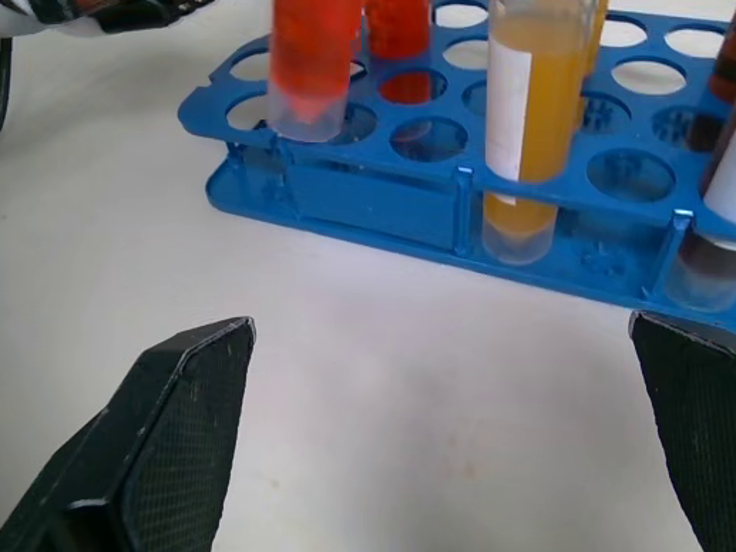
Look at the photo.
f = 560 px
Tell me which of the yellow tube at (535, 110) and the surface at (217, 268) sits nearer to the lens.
the yellow tube at (535, 110)

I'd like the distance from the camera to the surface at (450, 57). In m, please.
0.254 metres

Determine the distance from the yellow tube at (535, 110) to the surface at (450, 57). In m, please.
0.103 metres

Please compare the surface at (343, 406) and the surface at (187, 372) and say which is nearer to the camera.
the surface at (187, 372)

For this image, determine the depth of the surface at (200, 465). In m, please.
0.074 metres

